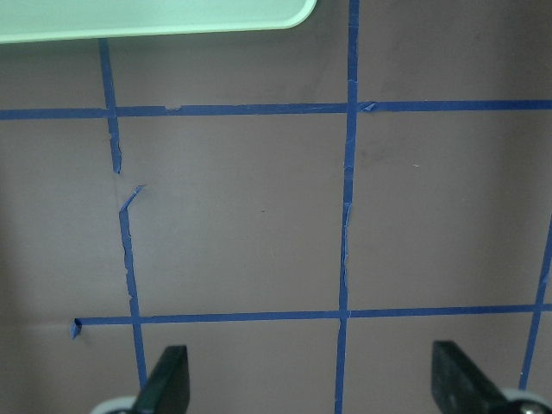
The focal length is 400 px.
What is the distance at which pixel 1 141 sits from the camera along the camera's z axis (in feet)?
1.330

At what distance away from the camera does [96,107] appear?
1.310 ft

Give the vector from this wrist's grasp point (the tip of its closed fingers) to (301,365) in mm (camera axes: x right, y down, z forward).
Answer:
(18, 135, 332)

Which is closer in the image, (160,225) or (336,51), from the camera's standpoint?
(336,51)

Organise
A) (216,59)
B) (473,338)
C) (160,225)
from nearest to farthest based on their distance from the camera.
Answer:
(216,59)
(160,225)
(473,338)

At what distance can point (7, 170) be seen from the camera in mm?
414

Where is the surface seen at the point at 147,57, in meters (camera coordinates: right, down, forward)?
(-0.126, -0.147, 0.388)

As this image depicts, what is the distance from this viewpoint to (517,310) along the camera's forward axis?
48.0 centimetres

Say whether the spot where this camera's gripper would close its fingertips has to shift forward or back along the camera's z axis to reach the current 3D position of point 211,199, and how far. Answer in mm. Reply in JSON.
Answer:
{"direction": "forward", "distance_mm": 270}

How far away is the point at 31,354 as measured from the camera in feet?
1.561

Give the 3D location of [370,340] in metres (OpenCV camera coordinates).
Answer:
(0.113, 0.160, 0.485)

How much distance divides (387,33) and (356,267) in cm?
24.9

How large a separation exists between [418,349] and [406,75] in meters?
0.323

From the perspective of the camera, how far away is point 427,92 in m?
0.406

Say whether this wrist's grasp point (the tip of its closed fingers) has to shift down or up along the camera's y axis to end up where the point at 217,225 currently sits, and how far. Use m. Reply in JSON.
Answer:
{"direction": "up", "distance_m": 0.039}

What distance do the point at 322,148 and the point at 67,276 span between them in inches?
12.44

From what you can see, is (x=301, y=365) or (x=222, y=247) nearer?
(x=222, y=247)

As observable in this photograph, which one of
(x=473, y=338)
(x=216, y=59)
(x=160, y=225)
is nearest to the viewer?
(x=216, y=59)

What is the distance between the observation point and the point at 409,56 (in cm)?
39.6

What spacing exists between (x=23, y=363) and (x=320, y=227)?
15.42 inches

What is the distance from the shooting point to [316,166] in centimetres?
42.4

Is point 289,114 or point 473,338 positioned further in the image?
point 473,338

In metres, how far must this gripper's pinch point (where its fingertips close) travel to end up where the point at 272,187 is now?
0.280

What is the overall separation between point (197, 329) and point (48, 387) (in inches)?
8.01

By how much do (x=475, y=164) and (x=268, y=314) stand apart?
28.4cm

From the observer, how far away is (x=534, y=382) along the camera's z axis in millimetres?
510

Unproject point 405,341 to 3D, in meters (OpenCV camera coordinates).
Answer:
(0.156, 0.163, 0.487)
